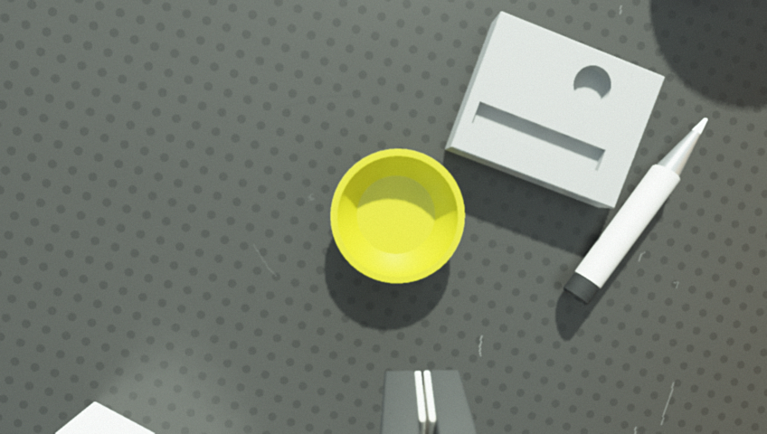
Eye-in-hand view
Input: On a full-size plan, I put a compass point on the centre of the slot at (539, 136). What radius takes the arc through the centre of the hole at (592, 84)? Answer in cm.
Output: 3
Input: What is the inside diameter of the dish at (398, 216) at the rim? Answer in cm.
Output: 6
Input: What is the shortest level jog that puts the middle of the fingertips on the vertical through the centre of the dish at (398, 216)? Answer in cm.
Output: 4
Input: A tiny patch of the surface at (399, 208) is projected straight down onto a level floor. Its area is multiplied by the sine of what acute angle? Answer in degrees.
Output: 90
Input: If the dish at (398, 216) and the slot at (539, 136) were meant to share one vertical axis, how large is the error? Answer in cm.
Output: 7
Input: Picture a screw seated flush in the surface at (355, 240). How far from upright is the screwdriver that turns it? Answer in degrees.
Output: 52
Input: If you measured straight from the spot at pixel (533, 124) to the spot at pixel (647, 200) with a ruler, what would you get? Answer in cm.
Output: 7
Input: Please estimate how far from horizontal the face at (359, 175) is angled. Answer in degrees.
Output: 55
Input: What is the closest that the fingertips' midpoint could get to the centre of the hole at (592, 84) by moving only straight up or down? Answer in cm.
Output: 14
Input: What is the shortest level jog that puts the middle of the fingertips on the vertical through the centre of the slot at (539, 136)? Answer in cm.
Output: 10
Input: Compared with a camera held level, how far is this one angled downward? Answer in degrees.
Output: 86
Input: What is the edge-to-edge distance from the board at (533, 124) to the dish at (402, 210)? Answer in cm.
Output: 1
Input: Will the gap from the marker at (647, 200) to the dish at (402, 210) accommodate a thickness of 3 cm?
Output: yes
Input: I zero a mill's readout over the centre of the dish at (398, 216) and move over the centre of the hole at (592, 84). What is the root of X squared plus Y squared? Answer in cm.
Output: 11
